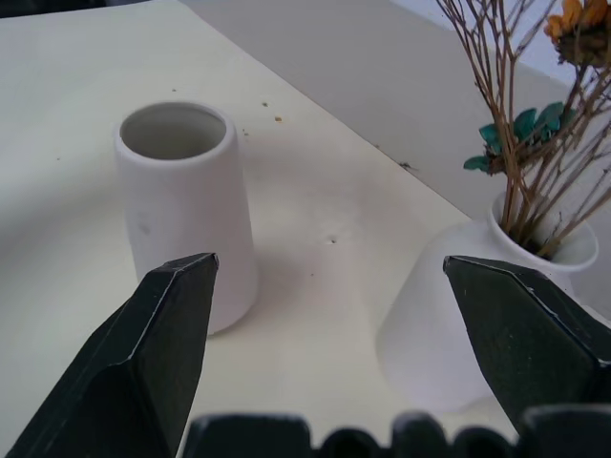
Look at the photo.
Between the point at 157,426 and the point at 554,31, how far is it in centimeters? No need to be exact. 18 cm
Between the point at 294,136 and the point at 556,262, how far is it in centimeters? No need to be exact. 32 cm
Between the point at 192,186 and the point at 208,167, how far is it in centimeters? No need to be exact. 1 cm
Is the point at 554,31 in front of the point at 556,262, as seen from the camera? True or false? true
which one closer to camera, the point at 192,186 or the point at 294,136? the point at 192,186
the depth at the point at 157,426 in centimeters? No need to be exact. 6 cm
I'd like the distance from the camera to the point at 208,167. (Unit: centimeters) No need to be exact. 17 cm
